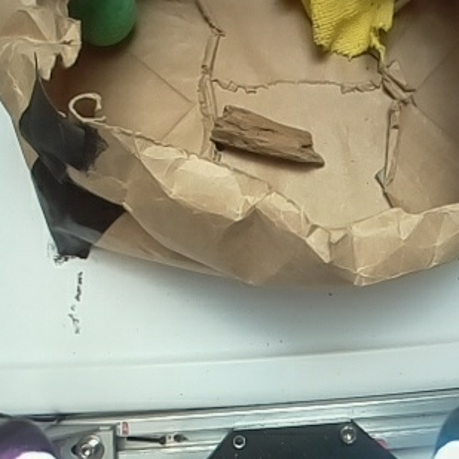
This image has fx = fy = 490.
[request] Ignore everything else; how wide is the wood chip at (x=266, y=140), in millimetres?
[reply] ~23 mm
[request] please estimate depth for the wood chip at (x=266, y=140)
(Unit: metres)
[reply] ~0.283 m
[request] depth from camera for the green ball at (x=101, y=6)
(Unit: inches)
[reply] ~10.4 in
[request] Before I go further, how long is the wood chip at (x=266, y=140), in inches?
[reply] ~2.4 in
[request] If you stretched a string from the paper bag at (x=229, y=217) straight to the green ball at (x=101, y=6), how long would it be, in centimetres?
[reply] ~17.0 cm
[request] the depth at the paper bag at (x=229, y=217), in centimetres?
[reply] ~18.0 cm
